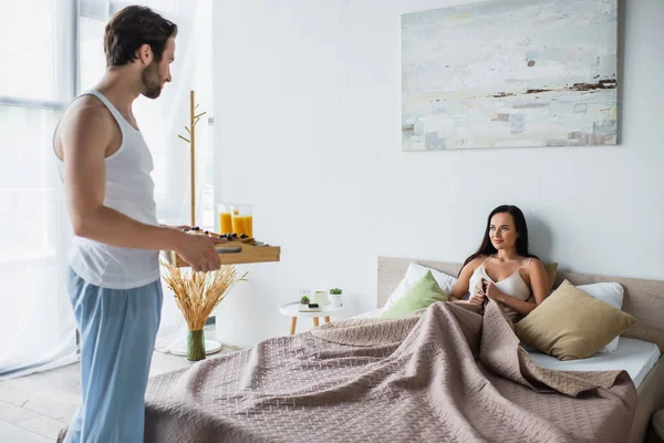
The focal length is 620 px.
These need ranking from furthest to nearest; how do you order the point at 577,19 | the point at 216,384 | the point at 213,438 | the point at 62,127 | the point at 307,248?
the point at 307,248
the point at 577,19
the point at 216,384
the point at 213,438
the point at 62,127

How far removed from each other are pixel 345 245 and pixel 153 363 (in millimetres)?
1513

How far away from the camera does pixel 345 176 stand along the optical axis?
3.88 metres

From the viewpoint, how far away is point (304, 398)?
2055mm

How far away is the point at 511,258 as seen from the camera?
10.3 ft

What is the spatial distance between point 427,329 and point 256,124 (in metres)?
2.29

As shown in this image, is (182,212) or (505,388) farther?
(182,212)

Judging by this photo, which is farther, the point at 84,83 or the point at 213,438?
the point at 84,83

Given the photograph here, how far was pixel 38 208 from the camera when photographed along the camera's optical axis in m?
3.89

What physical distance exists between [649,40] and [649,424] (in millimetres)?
1723

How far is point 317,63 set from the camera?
3.96 meters

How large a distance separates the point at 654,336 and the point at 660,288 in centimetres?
22

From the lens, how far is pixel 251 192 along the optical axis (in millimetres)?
4293

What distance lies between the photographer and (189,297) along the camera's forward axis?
13.3 feet

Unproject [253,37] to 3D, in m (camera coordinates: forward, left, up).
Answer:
(4.25, 0.53, 1.26)

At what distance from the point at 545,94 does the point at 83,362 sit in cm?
253

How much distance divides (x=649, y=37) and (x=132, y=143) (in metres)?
2.49

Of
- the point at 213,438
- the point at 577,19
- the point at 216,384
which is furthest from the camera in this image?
the point at 577,19

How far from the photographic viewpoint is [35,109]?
152 inches

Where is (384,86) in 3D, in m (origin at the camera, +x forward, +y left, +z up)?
(3.69, -0.31, 0.80)

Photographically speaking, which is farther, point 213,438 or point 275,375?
point 275,375

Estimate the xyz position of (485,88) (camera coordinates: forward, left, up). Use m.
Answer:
(3.29, -0.81, 0.71)

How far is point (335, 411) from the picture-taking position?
6.61ft
